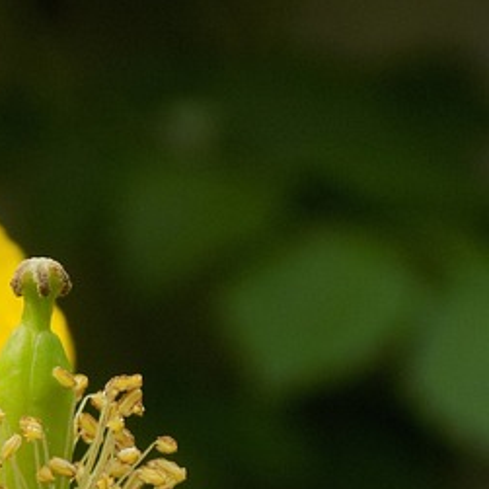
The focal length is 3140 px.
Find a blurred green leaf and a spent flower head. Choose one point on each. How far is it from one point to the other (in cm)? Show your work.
Blurred green leaf: pixel (318, 308), depth: about 49.8 cm
Spent flower head: pixel (26, 468), depth: about 23.7 cm
Offset in the image plane: about 5.8 cm
Depth offset = 49.8 - 23.7 = 26.1 cm
Straight-line distance = sqrt(offset in the image plane^2 + depth offset^2) = sqrt(5.8^2 + 26.1^2) = 26.7 cm
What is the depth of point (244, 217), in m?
0.538
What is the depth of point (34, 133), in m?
0.623
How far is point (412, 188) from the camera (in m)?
0.544
